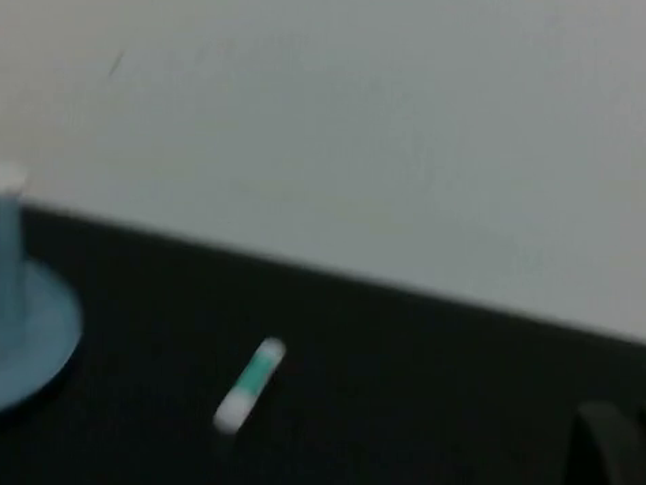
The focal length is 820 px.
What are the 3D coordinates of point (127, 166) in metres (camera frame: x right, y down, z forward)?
(-0.185, -0.072, 0.773)

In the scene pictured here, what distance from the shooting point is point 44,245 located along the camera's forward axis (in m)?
0.72

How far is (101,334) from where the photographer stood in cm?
64.3

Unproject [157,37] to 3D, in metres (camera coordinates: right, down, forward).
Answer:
(-0.142, -0.176, 0.699)

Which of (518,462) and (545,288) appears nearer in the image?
(518,462)

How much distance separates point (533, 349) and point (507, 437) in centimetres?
12.3

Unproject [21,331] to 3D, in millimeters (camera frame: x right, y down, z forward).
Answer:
(-228, 68, 618)

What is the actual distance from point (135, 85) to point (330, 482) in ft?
1.25

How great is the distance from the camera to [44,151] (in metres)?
0.77

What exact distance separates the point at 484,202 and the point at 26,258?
406 mm

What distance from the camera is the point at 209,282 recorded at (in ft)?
2.38

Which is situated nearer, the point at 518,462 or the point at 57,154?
the point at 518,462

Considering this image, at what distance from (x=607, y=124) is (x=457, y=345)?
227 mm

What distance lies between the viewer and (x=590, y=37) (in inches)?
26.15

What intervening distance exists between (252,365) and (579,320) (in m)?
0.35

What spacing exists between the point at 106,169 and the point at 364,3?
0.29m

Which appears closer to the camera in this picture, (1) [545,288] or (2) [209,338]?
(2) [209,338]

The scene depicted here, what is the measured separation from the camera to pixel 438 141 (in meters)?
0.72

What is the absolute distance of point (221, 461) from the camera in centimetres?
57.1

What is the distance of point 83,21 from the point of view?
698 millimetres

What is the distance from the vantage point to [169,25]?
2.271ft
